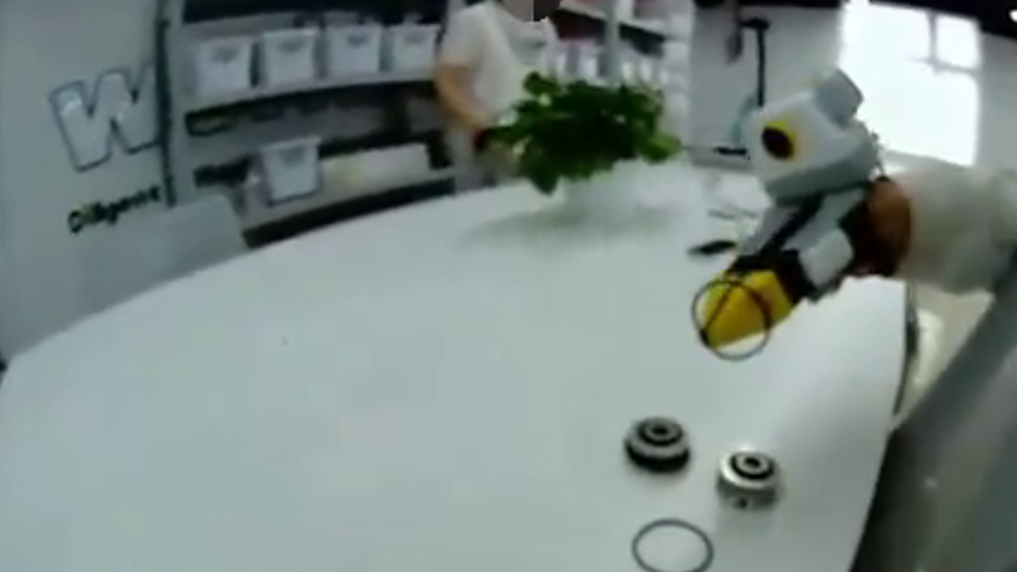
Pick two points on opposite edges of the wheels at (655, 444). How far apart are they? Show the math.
Real span ≈ 4.2 cm
Edges: (625, 444), (689, 444)
Span in pixels = 689 - 625 = 64 px
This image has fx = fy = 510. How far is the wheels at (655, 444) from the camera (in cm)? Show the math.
Depth = focal length * real span / span in pixels = 510 * 4.2 / 64 = 33.5 cm
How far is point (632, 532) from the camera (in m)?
0.28
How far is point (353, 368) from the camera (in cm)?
45.3
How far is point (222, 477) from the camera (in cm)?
30.4
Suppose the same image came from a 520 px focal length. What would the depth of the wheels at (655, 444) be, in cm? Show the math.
Depth = focal length * real span / span in pixels = 520 * 4.2 / 64 = 34.1 cm
